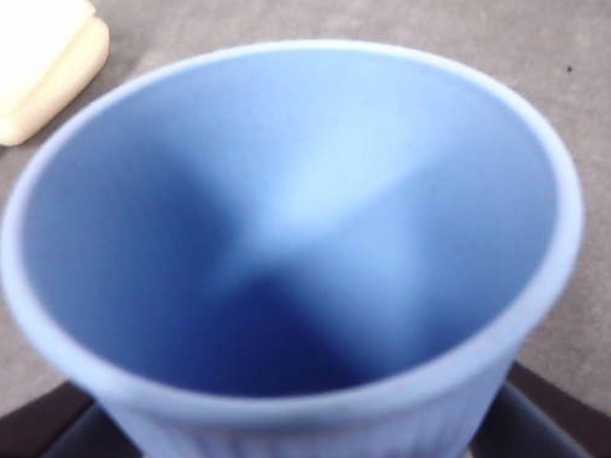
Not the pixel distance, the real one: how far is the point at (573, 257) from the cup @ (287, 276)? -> 3.0 inches
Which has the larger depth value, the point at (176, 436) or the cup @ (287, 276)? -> the cup @ (287, 276)
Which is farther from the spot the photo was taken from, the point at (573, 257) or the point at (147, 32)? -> the point at (147, 32)
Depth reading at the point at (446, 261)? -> 4.2 inches
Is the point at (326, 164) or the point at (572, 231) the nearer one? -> the point at (572, 231)
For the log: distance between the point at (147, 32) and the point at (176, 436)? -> 11.7 inches
